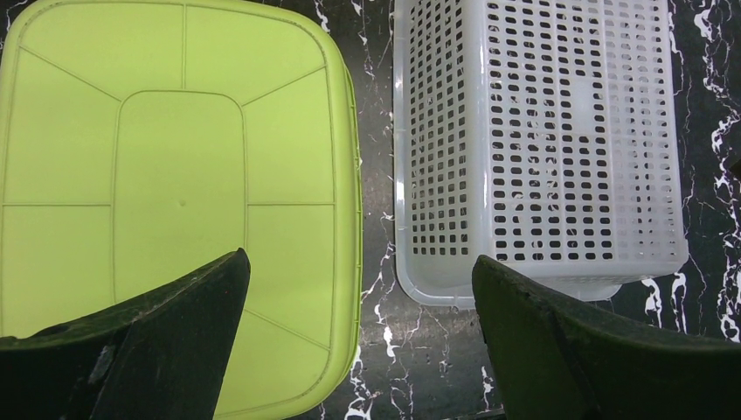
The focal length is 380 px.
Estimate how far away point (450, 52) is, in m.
0.320
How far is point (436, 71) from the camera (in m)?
0.336
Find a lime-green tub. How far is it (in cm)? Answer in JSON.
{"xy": [178, 137], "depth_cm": 26.6}
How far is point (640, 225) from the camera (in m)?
0.310
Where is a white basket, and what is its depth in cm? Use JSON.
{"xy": [536, 165], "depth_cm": 29.6}
